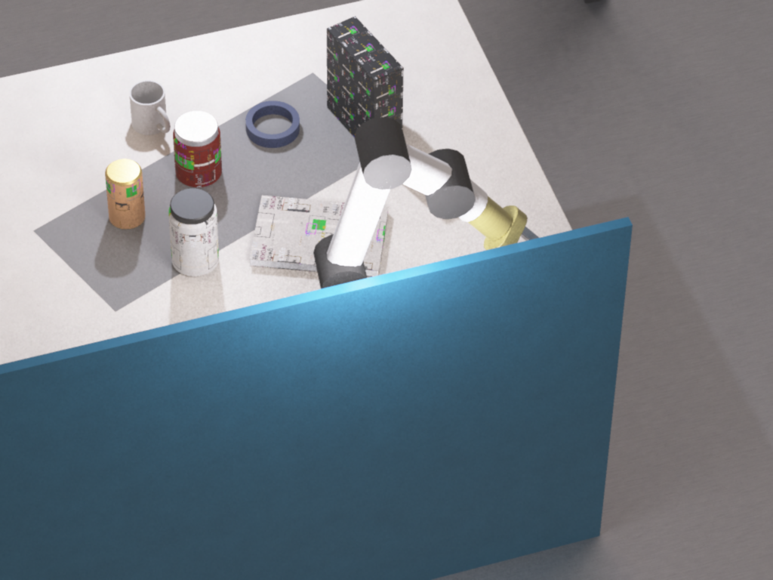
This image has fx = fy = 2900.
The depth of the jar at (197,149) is five hundred twenty-two centimetres.
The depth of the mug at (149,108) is five hundred thirty-four centimetres.
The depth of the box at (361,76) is five hundred twenty-four centimetres.
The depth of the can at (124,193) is five hundred sixteen centimetres.
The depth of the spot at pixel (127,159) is five hundred eighteen centimetres.
